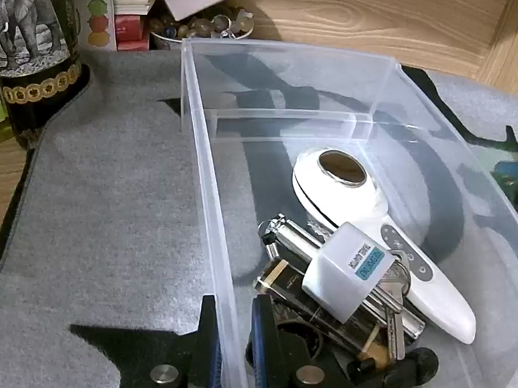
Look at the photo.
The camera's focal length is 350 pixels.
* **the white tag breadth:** 28 mm.
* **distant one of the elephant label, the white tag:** The elephant label.
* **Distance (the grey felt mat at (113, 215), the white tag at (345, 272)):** 141 mm.
